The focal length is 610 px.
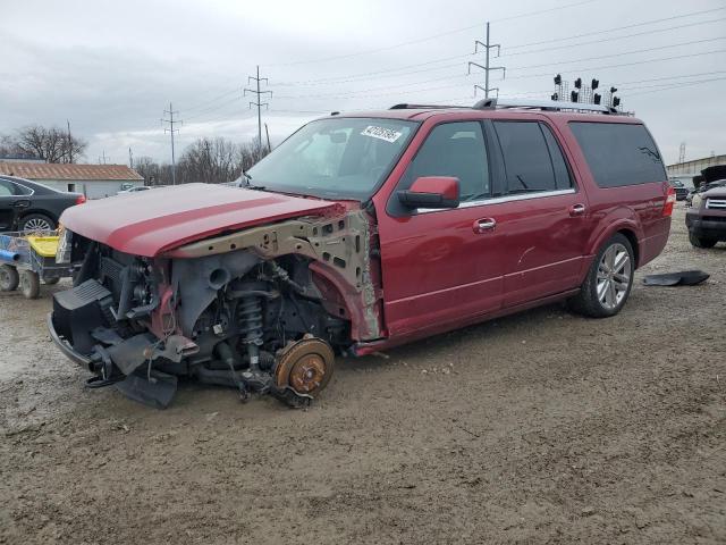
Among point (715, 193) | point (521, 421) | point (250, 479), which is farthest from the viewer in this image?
point (715, 193)

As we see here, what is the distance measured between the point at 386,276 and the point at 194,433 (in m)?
1.55

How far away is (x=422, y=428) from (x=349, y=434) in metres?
0.43

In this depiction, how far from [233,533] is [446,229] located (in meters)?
2.51

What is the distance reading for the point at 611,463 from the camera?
10.4ft

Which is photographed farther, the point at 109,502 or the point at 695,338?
the point at 695,338

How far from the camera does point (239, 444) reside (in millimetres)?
3363

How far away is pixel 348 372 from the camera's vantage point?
4465mm

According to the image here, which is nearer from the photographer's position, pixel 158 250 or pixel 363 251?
pixel 158 250

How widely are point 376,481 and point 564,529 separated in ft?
2.94

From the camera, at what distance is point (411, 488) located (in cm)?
293

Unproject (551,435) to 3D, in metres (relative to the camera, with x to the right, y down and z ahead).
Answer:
(1.09, 0.94, 3.49)

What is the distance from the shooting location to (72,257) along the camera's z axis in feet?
14.6

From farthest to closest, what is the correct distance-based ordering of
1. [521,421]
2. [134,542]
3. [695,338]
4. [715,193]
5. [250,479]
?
[715,193] > [695,338] > [521,421] > [250,479] > [134,542]

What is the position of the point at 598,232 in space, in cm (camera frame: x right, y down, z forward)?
(219, -37, 562)

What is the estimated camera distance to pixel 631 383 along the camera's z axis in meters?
4.29

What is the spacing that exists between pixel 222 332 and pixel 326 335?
801mm

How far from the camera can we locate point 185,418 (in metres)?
3.70

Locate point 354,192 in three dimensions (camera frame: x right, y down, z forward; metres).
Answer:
(-0.06, -0.55, 4.15)

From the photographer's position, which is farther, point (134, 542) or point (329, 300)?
point (329, 300)

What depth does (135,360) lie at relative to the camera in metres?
3.43

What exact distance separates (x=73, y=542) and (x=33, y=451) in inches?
38.4

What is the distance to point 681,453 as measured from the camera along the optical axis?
327 centimetres
